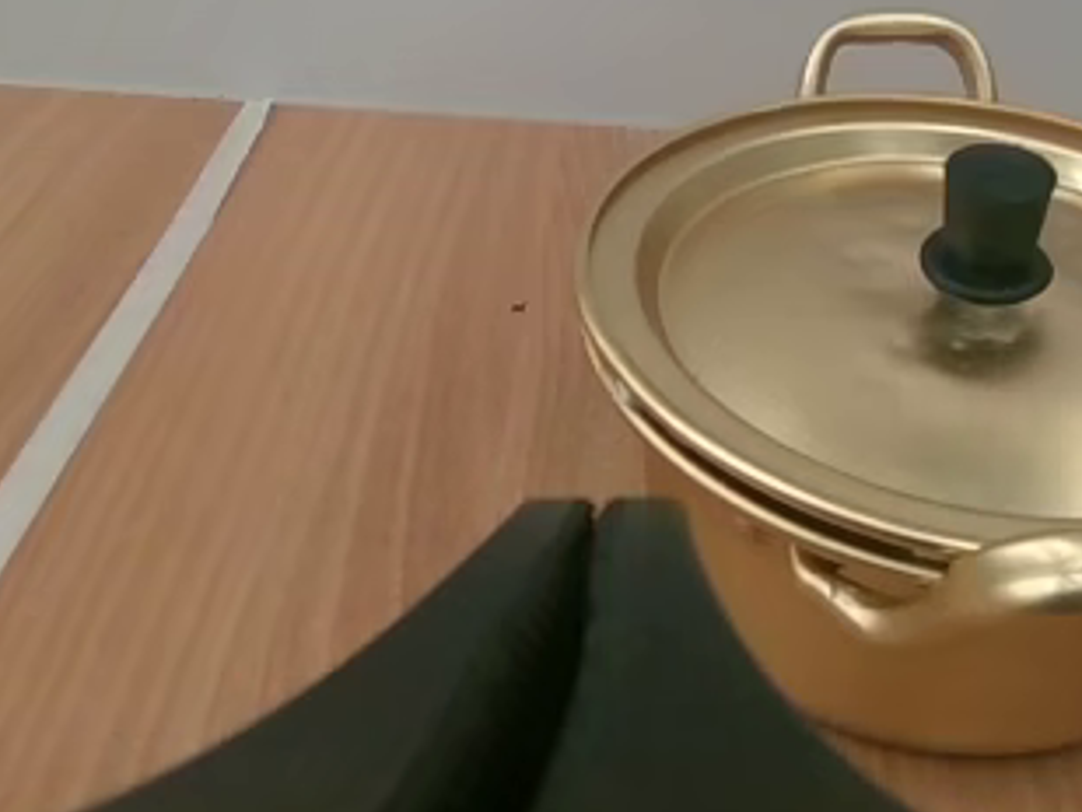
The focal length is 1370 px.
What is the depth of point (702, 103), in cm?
48.8
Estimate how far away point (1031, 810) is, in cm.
26.3
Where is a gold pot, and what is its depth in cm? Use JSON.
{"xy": [999, 397], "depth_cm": 25.3}
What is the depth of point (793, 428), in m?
0.247
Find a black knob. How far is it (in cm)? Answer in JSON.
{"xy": [985, 260], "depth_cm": 27.5}
